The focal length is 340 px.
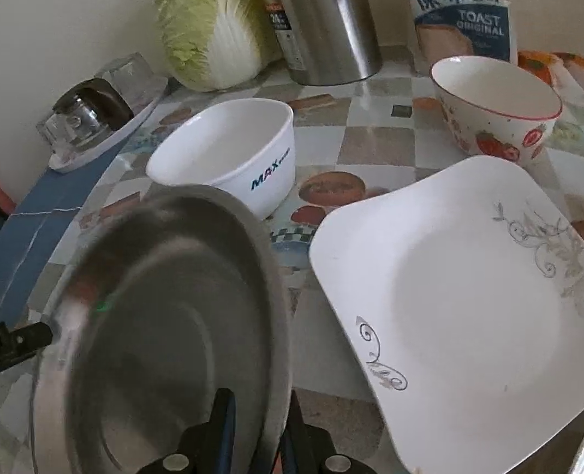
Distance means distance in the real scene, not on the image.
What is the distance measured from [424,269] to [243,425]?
136mm

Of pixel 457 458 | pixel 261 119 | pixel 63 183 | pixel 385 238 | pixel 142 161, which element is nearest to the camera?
pixel 457 458

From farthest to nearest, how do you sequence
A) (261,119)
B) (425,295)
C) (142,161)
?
(142,161) → (261,119) → (425,295)

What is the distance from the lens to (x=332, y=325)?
0.620ft

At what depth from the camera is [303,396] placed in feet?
0.543

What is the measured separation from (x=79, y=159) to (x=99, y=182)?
0.122 meters

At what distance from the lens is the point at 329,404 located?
0.160 meters

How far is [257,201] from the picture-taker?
23.4 cm

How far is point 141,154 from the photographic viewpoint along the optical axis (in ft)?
1.320

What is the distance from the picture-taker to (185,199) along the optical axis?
0.569 ft

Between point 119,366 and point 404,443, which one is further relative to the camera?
point 119,366

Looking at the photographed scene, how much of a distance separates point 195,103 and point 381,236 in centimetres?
37.8

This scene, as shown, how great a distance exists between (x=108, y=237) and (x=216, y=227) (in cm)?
8.9

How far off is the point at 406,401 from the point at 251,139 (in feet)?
0.796

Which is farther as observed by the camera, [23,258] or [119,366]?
[23,258]

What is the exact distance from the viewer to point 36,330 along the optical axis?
0.175 m

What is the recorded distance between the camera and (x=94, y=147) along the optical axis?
47.3cm

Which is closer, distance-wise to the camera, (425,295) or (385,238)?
(425,295)

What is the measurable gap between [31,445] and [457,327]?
278mm

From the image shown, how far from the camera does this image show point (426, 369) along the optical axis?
0.152 metres

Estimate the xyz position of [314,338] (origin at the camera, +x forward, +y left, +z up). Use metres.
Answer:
(0.187, -0.013, -0.058)

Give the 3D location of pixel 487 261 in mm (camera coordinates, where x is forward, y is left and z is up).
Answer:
(183, -121, -9)

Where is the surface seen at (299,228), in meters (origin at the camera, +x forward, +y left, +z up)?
(0.245, -0.005, 0.006)
